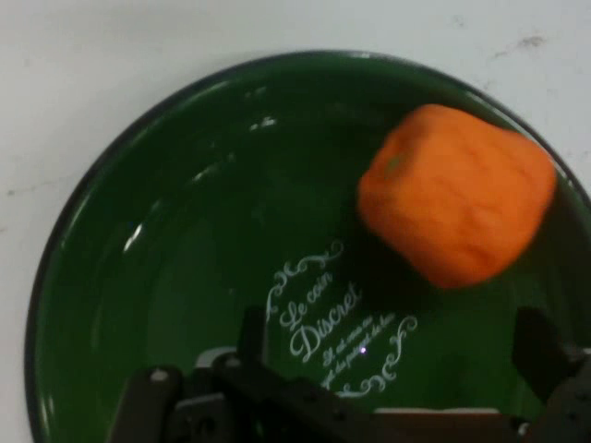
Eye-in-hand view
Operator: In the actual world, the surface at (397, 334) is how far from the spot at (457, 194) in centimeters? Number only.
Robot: 7.4
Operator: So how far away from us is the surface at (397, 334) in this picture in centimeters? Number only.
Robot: 22.7
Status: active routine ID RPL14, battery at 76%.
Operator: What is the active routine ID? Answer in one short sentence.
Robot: The active routine ID is RPL14.
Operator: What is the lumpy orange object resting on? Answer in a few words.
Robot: A dark green plate.
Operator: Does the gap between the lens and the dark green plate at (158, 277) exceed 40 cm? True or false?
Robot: false
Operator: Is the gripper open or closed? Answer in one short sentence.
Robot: The gripper is open.
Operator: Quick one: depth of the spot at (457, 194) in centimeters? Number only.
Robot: 17.8
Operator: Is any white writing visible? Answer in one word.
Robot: Yes
